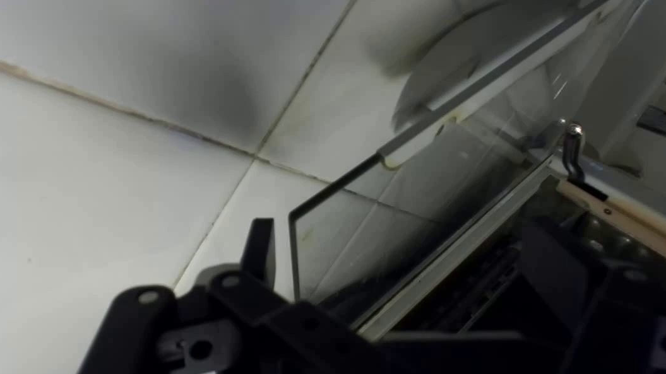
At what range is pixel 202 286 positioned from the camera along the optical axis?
0.117 metres

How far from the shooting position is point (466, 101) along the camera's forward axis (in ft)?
0.625

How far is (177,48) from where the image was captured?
0.126 meters

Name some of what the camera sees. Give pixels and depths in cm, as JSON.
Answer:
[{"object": "oven door", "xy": [455, 159], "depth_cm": 32.1}]

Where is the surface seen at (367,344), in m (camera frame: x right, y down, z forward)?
(0.006, 0.029, 0.086)

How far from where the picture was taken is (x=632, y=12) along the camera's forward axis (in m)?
0.421

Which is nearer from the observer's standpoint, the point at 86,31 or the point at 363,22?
the point at 86,31

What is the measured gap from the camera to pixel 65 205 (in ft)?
0.425

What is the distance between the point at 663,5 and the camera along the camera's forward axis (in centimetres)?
68.5

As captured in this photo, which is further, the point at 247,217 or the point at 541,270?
the point at 247,217

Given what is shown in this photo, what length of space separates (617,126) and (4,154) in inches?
36.44

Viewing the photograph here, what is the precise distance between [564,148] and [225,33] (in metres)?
0.325

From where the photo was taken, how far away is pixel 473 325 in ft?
1.430

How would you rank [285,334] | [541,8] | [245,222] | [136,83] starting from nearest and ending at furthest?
[285,334]
[136,83]
[245,222]
[541,8]

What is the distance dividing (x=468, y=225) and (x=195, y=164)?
0.842 ft

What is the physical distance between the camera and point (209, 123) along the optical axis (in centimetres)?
14.9

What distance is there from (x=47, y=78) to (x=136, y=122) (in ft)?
0.088

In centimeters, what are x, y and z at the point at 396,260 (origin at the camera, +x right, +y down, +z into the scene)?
(4.7, 5.5, 35.3)
